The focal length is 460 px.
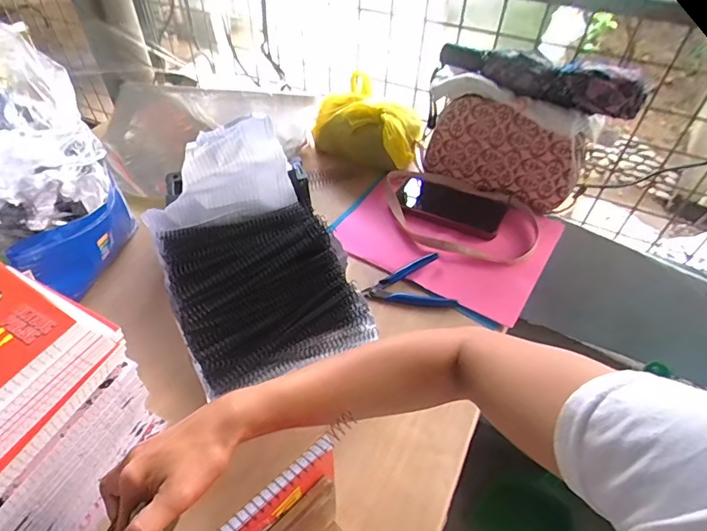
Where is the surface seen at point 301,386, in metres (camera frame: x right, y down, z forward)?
(-0.043, 0.097, 0.367)

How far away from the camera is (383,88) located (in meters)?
0.833

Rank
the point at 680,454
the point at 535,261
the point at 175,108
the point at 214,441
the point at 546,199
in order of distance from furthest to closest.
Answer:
the point at 175,108
the point at 546,199
the point at 535,261
the point at 214,441
the point at 680,454

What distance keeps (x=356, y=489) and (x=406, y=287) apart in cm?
26.7

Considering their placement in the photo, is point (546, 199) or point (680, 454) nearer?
point (680, 454)

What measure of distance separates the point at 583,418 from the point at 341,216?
20.44 inches

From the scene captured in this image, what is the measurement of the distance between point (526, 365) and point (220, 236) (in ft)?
1.390

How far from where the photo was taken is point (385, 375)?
382 mm

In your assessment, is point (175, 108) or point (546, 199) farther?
point (175, 108)

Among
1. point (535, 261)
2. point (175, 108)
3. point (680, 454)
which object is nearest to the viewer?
point (680, 454)

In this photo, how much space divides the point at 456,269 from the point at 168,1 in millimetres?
812

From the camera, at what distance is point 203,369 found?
1.681ft

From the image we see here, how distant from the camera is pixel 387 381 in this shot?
38.2cm

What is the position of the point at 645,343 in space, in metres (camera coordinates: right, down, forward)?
(0.576, 0.155, 0.960)

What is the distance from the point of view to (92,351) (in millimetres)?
331

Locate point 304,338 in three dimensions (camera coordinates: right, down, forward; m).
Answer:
(-0.060, 0.089, 0.556)

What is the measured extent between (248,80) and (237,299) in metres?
0.595

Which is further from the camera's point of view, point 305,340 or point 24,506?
point 305,340

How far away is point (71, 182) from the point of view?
491mm

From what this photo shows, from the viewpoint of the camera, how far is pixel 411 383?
0.383 m

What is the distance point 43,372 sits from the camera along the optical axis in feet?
0.984

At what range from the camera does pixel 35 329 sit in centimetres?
30.5

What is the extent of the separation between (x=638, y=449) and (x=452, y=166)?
0.578 m
